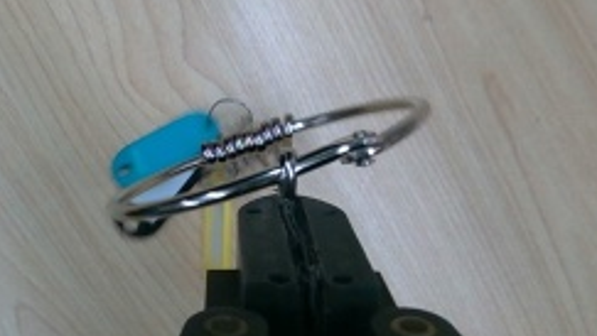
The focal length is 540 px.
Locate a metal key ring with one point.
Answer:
(273, 165)

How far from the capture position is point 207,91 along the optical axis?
0.223m

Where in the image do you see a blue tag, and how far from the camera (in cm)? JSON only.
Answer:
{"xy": [165, 145], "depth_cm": 21.9}

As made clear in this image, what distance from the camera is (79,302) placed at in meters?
0.214

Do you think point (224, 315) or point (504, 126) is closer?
point (224, 315)

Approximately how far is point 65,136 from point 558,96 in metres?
0.210

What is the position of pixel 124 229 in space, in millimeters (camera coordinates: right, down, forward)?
(-73, 26, 217)

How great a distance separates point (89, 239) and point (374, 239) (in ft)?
0.398

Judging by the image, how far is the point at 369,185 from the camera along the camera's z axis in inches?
9.17

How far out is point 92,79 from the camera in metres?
0.216

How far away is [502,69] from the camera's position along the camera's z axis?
240 millimetres

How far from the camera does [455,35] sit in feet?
0.779

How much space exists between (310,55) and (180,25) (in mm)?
55

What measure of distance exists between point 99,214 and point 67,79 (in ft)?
0.188

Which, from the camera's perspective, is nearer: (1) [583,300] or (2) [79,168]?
(2) [79,168]

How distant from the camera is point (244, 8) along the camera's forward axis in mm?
225

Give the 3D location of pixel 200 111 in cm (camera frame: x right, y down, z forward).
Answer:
(-4.1, -2.3, 22.2)

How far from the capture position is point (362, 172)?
0.762 ft
